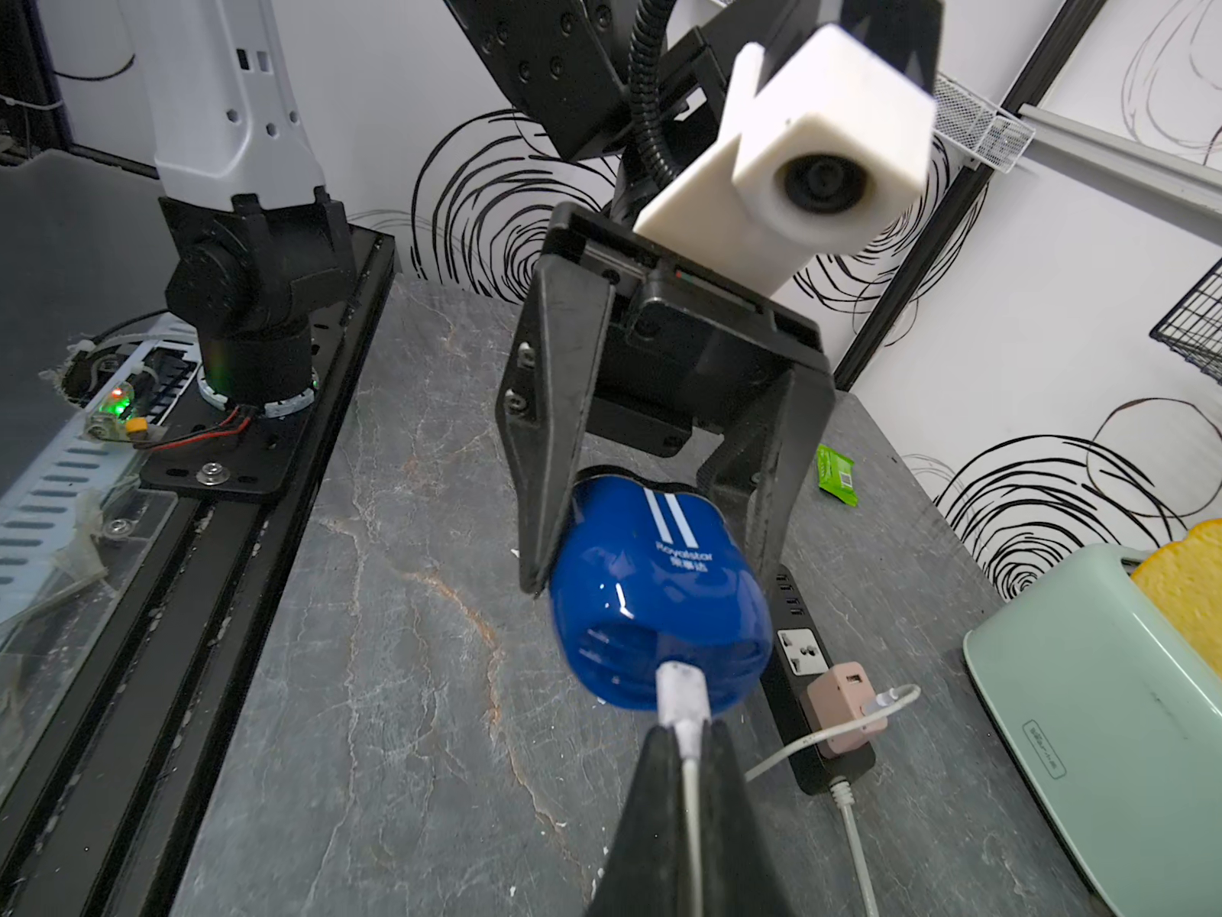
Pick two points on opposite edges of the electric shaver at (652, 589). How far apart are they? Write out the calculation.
True size ≈ 5.1 cm
Endpoints: (548, 586), (763, 593)
Size in the image = √((763 − 548)² + (593 − 586)²) = 215 px
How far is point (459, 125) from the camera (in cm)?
58.1
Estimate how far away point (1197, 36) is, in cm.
53.8
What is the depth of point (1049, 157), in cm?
66.6
